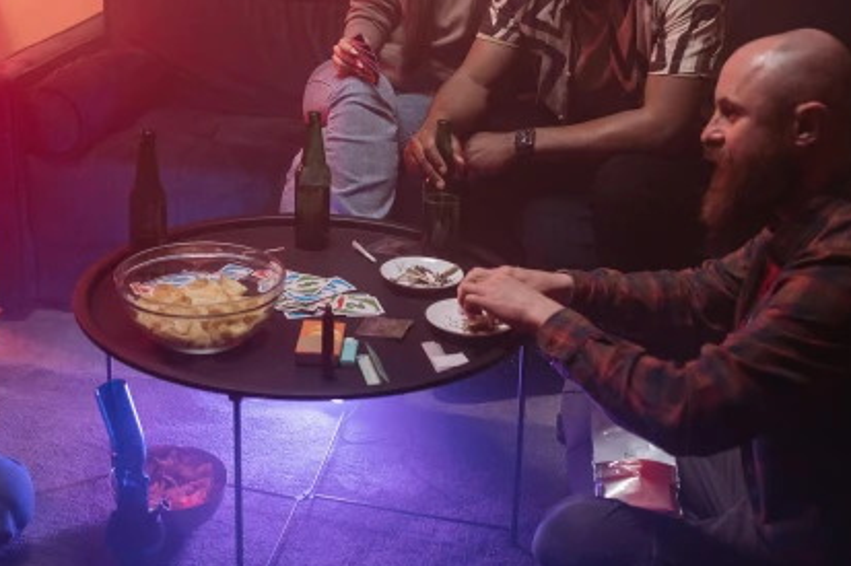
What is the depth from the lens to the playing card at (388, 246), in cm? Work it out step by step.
Edge pixels: (368, 251), (418, 241)
Physical span parallel to the image plane ≈ 9.9 cm
Span in pixels = √((418 - 368)² + (251 - 241)²) = 51 px
Focal length ≈ 1180 px
Depth = focal length · physical span / span in pixels = 1180 · 9.9 / 51 = 229.1 cm
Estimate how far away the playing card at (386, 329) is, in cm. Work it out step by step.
Edge pixels: (356, 327), (409, 329)
Physical span parallel to the image plane ≈ 8.8 cm
Span in pixels = √((409 - 356)² + (329 - 327)²) = 53 px
Depth = focal length · physical span / span in pixels = 1180 · 8.8 / 53 = 195.9 cm
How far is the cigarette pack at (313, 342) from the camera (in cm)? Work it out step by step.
Edge pixels: (296, 340), (344, 340)
Physical span parallel to the image plane ≈ 7.7 cm
Span in pixels = 344 - 296 = 48 px
Depth = focal length · physical span / span in pixels = 1180 · 7.7 / 48 = 189.3 cm
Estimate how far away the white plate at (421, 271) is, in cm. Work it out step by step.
Edge pixels: (379, 271), (464, 274)
Physical span parallel to the image plane ≈ 15.3 cm
Span in pixels = √((464 - 379)² + (274 - 271)²) = 85 px
Depth = focal length · physical span / span in pixels = 1180 · 15.3 / 85 = 212.4 cm
